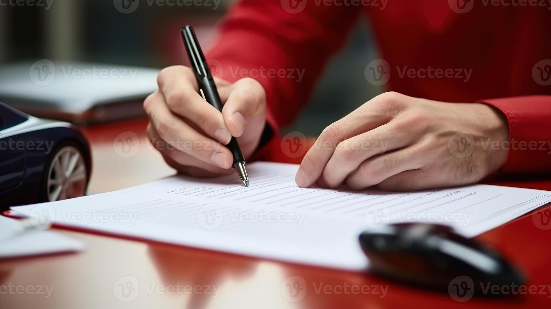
Does the toy car wheel located at (66, 174) fit in 0.1 m of space side to side? Return JSON.
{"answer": true}
Depth reading at the toy car wheel located at (66, 174), in m? No need to be exact. Return JSON.
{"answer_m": 0.55}
Next: overall length of the black pen located at (210, 92). (in m) No need to be exact. Return JSON.
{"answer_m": 0.13}
In the actual world, the toy car wheel located at (66, 174) is how far from the black pen located at (210, 92), in m? No need to be exact. Return JSON.
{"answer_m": 0.12}
Would the black pen located at (210, 92) go between two walls 0.03 m apart? Return JSON.
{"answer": true}
